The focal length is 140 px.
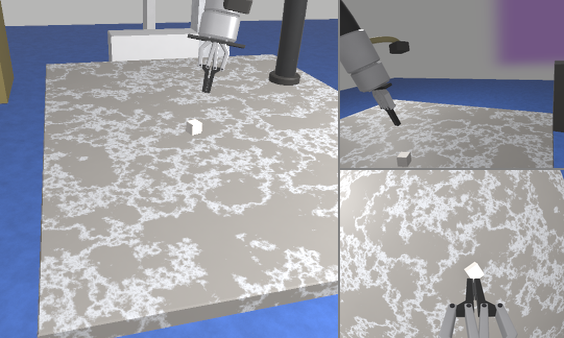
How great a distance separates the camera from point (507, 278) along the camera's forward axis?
0.273 meters

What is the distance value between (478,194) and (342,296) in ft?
1.203

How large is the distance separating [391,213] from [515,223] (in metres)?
0.241

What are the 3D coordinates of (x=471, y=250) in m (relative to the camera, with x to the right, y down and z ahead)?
(0.035, -0.007, 0.262)

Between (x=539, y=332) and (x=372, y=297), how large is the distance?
1.386ft

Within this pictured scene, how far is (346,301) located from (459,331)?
0.263 metres

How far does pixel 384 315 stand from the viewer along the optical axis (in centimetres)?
26.2

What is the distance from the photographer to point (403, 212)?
246 millimetres

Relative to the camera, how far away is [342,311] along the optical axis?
10.00 inches

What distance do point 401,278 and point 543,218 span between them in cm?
32.5

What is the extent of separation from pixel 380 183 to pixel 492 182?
8.72 inches

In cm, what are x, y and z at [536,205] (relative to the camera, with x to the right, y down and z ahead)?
(18.4, -10.9, 26.3)

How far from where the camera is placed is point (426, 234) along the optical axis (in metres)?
0.253

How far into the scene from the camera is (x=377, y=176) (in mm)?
234

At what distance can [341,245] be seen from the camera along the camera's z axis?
0.794 feet

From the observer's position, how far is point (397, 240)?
251mm

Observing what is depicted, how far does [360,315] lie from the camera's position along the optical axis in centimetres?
25.8

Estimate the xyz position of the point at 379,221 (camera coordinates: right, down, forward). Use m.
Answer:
(-0.140, -0.061, 0.244)
